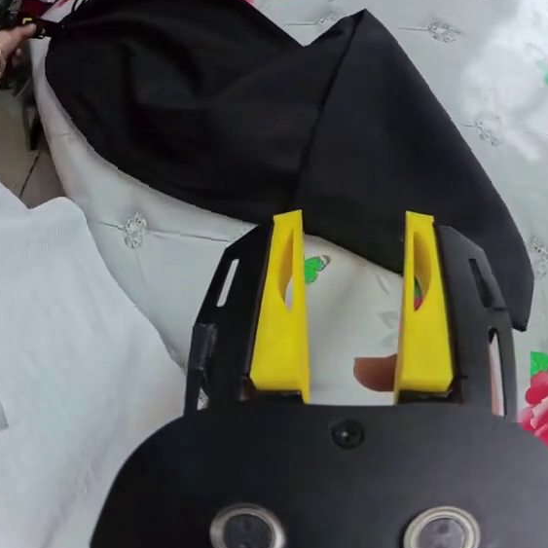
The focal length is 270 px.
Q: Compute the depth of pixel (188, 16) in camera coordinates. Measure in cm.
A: 21.4 centimeters
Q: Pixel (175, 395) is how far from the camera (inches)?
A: 8.8 inches
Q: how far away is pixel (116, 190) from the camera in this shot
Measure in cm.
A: 25.2 centimeters
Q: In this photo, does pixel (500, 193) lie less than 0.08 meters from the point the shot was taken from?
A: no
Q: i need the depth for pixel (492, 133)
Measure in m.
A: 0.156 meters
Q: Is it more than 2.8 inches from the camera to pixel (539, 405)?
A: yes
